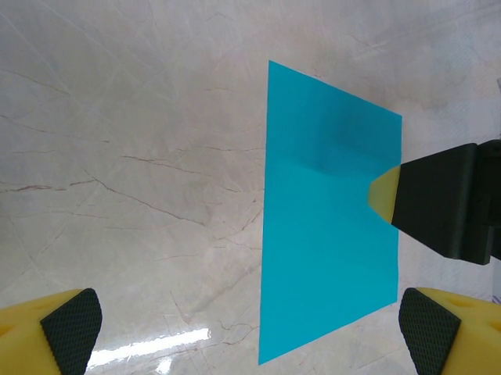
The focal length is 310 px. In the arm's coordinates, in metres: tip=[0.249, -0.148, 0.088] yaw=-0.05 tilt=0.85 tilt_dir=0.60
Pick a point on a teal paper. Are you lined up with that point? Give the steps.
Teal paper: at (331, 265)
Going straight down, the gripper lands at: (146, 265)
Gap right in the image: about 0.151 m
Gap up in the image: about -0.023 m
Image right, in the arm's axes = (cos(yaw), sin(yaw)) = (cos(-0.05), sin(-0.05)) = (0.999, -0.050)
Image up, in the arm's axes = (-sin(yaw), cos(yaw)) = (0.050, 0.999)
Move = gap right * image right + gap up * image up = 0.151 * (0.999, -0.050) + (-0.023) * (0.050, 0.999) = (0.150, -0.031) m
Target = tip + move = (0.249, -0.148) + (0.150, -0.031) = (0.399, -0.179) m
Length of the move = sqrt(0.150^2 + (-0.031)^2) = 0.153 m
Lined up (within 0.02 m)? 0.153 >= 0.02, so no
